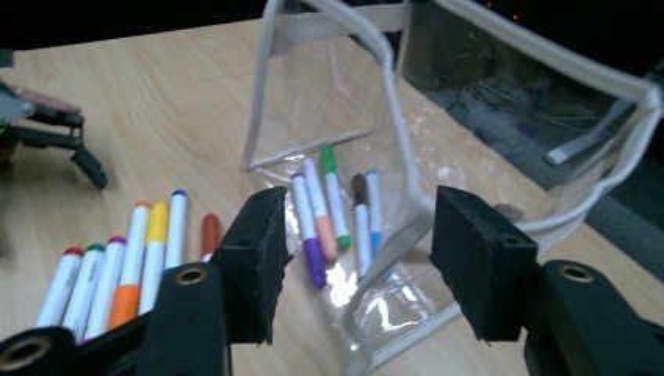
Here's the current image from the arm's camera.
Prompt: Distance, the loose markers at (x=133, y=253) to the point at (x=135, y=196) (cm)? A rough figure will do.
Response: About 8 cm.

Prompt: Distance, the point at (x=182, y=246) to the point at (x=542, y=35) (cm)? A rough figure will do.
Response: About 199 cm.

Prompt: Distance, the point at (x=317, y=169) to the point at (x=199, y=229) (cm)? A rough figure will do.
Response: About 15 cm.

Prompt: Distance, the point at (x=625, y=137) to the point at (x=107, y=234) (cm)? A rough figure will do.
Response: About 40 cm.

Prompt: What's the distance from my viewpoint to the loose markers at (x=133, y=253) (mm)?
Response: It's 290 mm away.

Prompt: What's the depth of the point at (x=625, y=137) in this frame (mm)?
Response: Around 195 mm.

